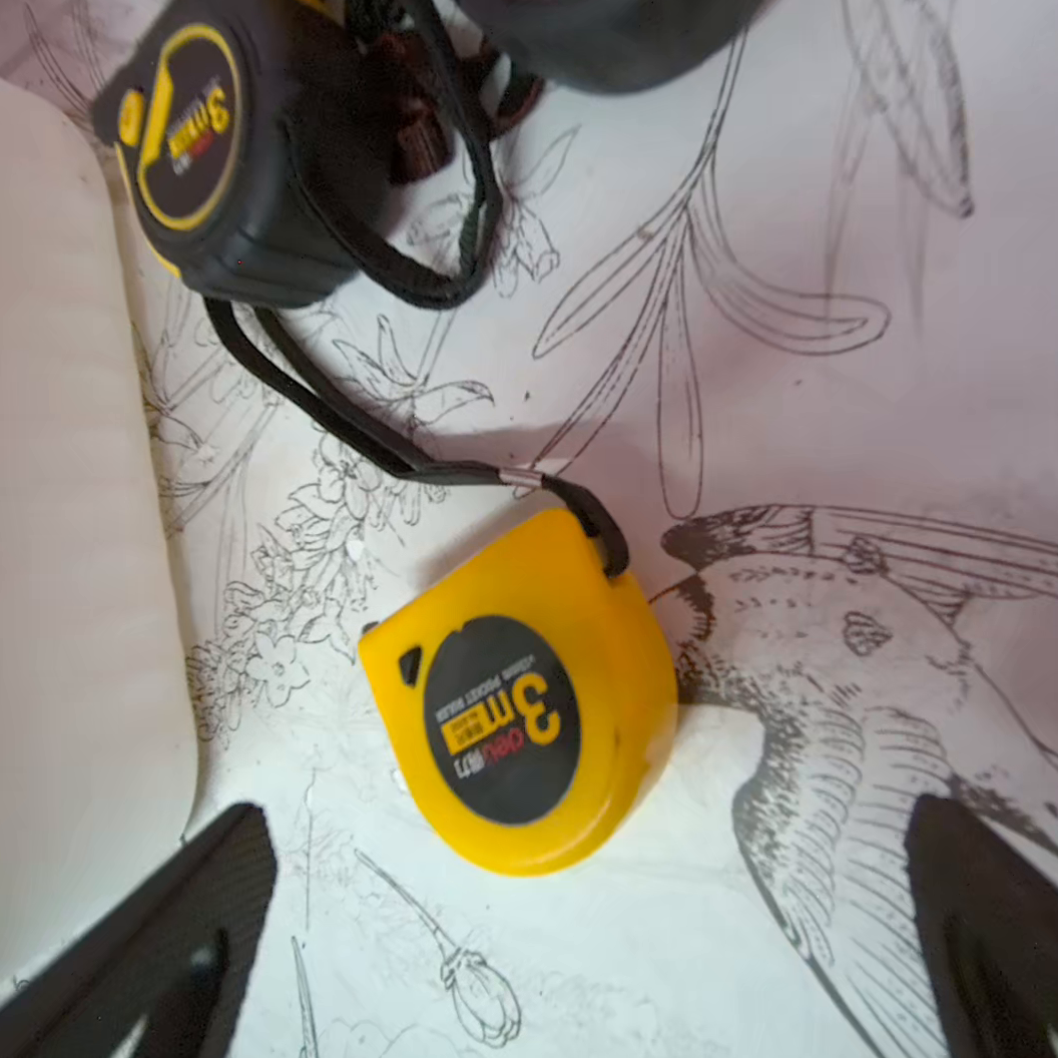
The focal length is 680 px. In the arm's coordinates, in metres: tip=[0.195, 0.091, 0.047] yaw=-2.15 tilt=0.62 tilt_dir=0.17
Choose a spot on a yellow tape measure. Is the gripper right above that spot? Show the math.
Yellow tape measure: pixel (524, 701)
Where the gripper would land: (654, 768)
Error right in the picture ≈ -0.023 m
Error up in the picture ≈ 0.009 m
Picture right, in the arm's axes = (cos(yaw), sin(yaw)) = (cos(-2.15), sin(-2.15)) = (-0.547, -0.837)
Picture up, in the arm's axes = (-sin(yaw), cos(yaw)) = (0.837, -0.547)
Move = error right × picture right + error up × picture up = -0.023 × (-0.547, -0.837) + 0.009 × (0.837, -0.547) = (0.020, 0.014) m
Goal = tip + move = (0.195, 0.091) + (0.020, 0.014) = (0.215, 0.105) m
Length of the move = √(0.020² + 0.014²) = 0.024 m
Lined up (within 0.02 m)? 0.024 ≥ 0.02, so no
